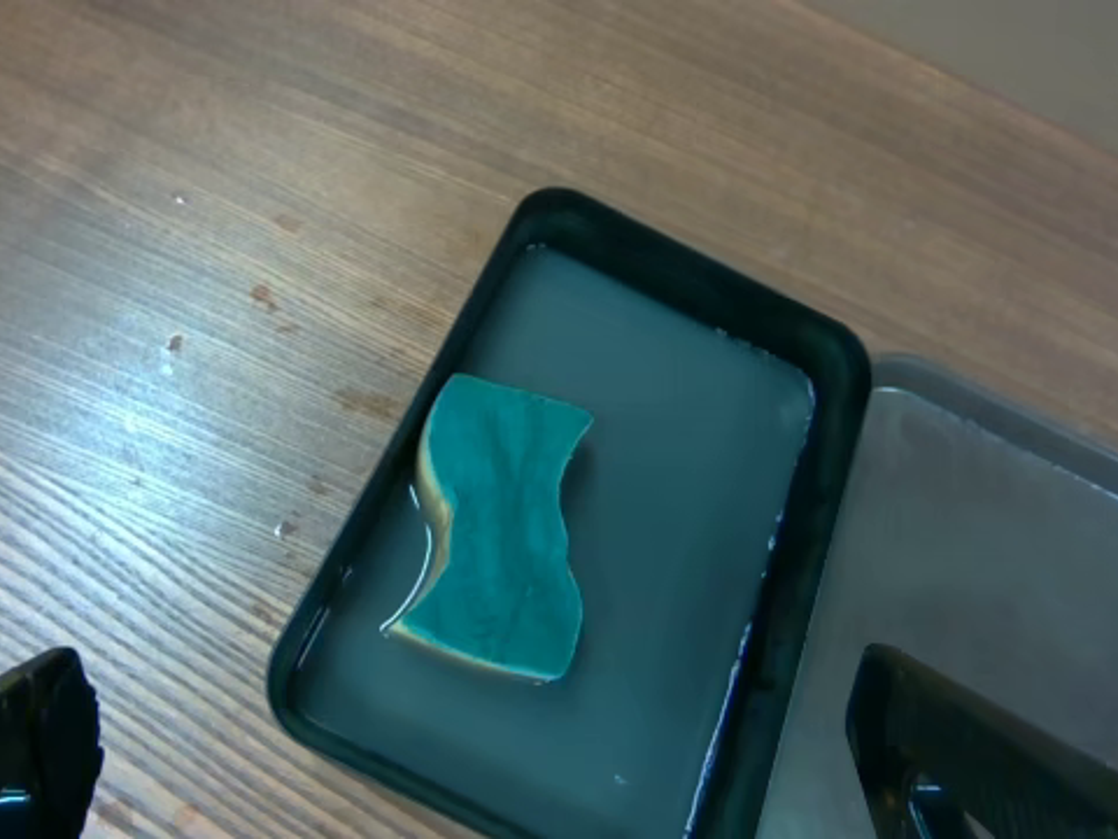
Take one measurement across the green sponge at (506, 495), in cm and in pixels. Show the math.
Actual span ≈ 11.3 cm
Opposite edges: (477, 663), (525, 392)
Span in pixels = sqrt((525 - 477)^2 + (663 - 392)^2) = 275 px
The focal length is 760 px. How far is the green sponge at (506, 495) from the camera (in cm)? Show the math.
Distance = focal length * actual span / span in pixels = 760 * 11.3 / 275 = 31.2 cm
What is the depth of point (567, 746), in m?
0.31
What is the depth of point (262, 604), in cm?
30.8
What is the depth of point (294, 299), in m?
0.36
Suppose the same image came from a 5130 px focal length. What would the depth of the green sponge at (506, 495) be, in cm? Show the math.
Distance = focal length * actual span / span in pixels = 5130 * 11.3 / 275 = 210.8 cm
